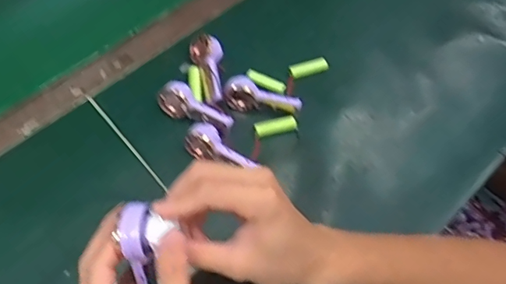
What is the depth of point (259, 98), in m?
0.590
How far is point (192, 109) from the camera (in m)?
0.577
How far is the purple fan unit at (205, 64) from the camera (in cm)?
62.7
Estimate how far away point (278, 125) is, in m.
0.591
